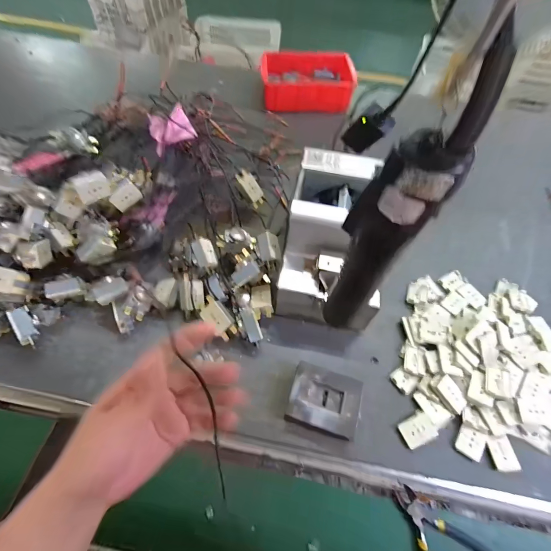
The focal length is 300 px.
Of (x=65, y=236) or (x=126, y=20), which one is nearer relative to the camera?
(x=65, y=236)

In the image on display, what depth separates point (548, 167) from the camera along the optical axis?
575 mm

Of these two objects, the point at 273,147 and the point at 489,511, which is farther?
the point at 273,147

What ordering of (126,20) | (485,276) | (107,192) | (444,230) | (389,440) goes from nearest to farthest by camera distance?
(389,440) → (107,192) → (485,276) → (444,230) → (126,20)

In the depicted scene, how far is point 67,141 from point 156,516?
49.1 centimetres

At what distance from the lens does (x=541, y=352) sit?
1.308 ft

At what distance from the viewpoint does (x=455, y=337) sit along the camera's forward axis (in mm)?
394

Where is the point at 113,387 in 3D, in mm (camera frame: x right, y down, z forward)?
(-116, 81, 219)

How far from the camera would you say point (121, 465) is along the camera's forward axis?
22.0 centimetres

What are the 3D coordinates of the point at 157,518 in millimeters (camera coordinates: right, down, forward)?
(-127, 263, 329)

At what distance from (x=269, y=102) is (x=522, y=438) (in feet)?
2.298

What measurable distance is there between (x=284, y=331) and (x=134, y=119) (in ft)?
1.535

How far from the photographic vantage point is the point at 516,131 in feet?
2.053

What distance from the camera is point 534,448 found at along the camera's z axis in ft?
1.154

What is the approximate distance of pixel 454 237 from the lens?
516mm

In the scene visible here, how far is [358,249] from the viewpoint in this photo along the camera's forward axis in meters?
0.215

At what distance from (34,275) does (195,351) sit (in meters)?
0.228

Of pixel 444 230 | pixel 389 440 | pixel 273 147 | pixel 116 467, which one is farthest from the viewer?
pixel 273 147

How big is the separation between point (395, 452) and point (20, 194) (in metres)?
0.567

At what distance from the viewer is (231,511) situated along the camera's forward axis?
35.9cm

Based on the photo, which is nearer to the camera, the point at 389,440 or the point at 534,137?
the point at 389,440

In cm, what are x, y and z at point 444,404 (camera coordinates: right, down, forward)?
(20.0, 15.3, 36.0)

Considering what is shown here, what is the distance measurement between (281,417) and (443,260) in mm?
346
